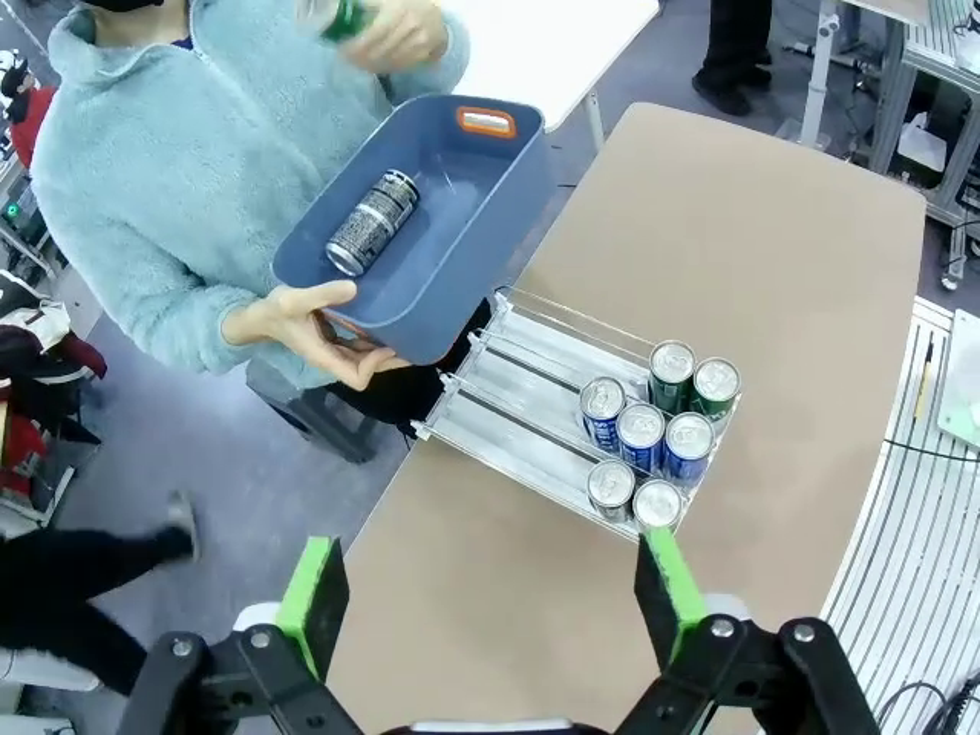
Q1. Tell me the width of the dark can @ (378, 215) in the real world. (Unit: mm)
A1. 50 mm

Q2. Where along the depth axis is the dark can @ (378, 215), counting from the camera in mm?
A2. 560 mm

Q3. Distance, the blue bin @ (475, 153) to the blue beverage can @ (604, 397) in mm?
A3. 318 mm

